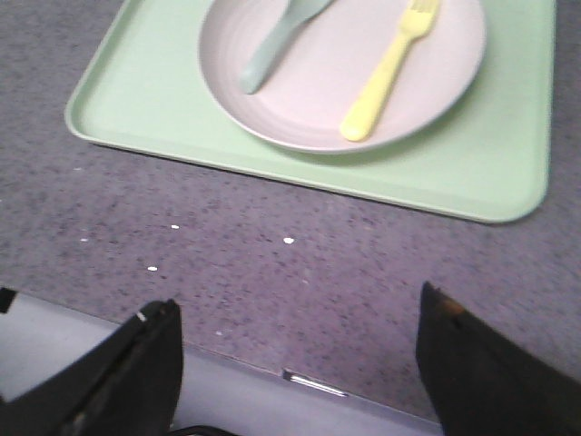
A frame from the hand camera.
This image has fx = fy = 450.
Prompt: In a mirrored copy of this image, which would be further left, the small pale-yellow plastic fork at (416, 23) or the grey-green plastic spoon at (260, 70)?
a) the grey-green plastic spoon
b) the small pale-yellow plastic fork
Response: b)

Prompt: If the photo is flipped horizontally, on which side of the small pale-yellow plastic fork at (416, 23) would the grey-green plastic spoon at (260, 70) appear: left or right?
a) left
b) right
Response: b)

